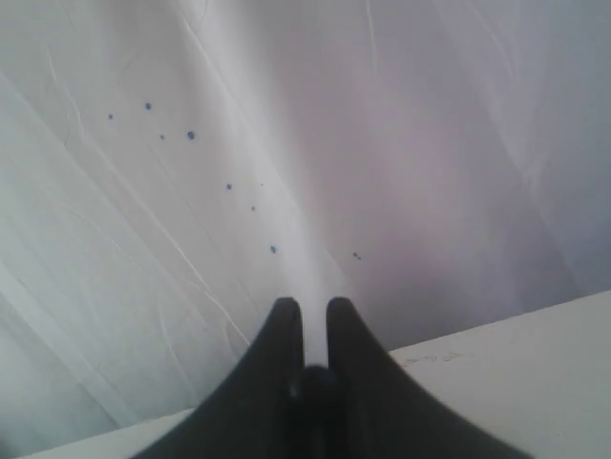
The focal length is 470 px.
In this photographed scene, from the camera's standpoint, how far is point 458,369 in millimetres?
475

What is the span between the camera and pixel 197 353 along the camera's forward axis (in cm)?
78.9

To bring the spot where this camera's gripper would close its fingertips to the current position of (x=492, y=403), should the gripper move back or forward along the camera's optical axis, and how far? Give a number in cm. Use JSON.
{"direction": "forward", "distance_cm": 30.0}

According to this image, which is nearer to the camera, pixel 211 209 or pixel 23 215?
pixel 211 209

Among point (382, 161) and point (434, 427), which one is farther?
point (382, 161)

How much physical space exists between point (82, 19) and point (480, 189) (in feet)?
1.702

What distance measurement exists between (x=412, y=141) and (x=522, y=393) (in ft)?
0.896

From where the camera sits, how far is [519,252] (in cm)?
55.7

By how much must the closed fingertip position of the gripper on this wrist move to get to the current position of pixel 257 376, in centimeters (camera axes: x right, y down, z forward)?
(-1.0, -0.4, -3.7)

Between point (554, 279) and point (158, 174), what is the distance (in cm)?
52.1

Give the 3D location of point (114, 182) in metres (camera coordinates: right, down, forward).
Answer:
(-0.274, -0.038, 0.679)

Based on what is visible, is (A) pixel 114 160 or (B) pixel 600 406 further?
(A) pixel 114 160

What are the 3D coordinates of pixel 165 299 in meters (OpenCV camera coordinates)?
(-0.223, 0.145, 0.755)

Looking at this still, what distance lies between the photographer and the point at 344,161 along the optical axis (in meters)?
0.564

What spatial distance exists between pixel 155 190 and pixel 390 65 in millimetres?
368

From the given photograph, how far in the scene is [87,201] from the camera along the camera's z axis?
2.322ft

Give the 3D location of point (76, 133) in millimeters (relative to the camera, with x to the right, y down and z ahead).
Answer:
(-317, -105, 659)

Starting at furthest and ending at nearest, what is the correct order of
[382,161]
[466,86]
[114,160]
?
1. [114,160]
2. [382,161]
3. [466,86]

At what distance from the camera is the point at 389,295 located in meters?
0.630

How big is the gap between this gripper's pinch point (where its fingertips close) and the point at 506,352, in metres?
0.405

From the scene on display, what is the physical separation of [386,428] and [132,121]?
62.9cm

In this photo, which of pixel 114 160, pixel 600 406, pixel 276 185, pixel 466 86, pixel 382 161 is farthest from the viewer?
pixel 114 160

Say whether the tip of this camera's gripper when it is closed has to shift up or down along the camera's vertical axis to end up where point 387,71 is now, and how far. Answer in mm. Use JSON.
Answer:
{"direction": "up", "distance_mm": 181}

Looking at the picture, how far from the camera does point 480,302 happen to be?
59.8cm

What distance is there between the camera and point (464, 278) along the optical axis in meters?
0.590

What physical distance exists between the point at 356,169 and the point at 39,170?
47.8cm

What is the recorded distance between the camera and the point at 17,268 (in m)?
0.810
